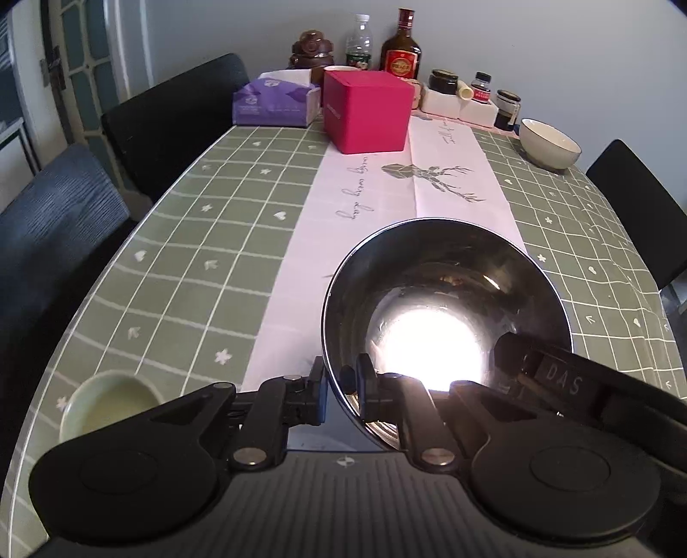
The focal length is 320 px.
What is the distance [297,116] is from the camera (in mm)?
527

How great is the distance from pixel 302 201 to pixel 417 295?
261mm

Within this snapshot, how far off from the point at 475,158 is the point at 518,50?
0.42 m

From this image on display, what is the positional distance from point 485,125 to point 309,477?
0.82 m

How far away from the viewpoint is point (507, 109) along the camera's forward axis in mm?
639

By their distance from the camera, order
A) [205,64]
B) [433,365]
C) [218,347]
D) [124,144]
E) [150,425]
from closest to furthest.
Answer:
1. [150,425]
2. [433,365]
3. [218,347]
4. [124,144]
5. [205,64]

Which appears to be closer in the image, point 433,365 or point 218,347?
point 433,365

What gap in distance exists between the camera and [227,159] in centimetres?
45.9

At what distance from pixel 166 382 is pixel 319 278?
0.573 ft

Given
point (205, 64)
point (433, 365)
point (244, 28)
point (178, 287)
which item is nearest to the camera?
point (433, 365)

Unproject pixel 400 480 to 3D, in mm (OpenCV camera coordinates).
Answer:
(11, 38, 54)

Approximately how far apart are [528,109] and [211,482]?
38.44 inches

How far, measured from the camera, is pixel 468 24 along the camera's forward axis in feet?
1.78

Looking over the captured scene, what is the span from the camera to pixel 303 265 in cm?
32.6

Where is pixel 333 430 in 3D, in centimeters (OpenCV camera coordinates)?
(-0.8, 10.5, 21.5)

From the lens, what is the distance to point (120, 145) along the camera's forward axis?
0.35 m

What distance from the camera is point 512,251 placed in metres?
0.16

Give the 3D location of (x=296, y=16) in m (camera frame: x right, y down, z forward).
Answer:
(-0.120, -0.679, 0.589)

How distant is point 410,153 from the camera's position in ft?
1.67

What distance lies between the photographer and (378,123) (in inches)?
18.17

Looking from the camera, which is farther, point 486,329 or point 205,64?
point 205,64

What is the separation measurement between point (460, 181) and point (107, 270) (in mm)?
507

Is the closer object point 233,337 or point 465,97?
point 233,337
